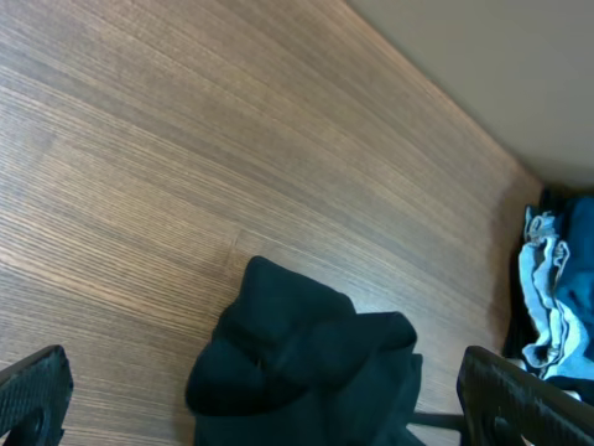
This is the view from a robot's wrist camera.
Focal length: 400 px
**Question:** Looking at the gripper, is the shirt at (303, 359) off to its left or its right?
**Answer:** right

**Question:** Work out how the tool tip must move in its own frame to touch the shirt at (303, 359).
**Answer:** right by 1.3 in; down by 7.6 in; forward by 7.7 in

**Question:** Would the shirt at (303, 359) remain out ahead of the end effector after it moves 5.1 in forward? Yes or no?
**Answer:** yes

